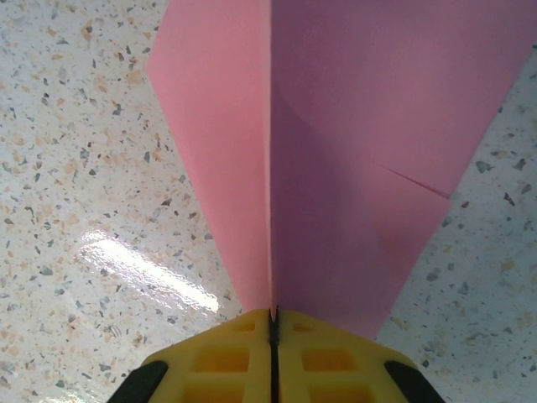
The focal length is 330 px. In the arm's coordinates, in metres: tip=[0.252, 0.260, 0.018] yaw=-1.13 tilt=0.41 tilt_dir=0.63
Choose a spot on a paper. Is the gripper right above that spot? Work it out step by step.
Paper: pixel (329, 122)
Where the gripper would land: (277, 313)
Gap right in the image: about 0.016 m
Gap up in the image: about 0.058 m
Image right, in the arm's axes = (cos(yaw), sin(yaw)) = (cos(-1.13), sin(-1.13)) = (0.427, -0.904)
Image up, in the arm's axes = (-sin(yaw), cos(yaw)) = (0.904, 0.427)
Move = gap right * image right + gap up * image up = 0.016 * (0.427, -0.904) + 0.058 * (0.904, 0.427) = (0.059, 0.010) m
New position = tip + move = (0.252, 0.260) + (0.059, 0.010) = (0.311, 0.270) m
Length of the move = sqrt(0.059^2 + 0.010^2) = 0.060 m
Lined up (within 0.02 m)? 0.060 >= 0.02, so no
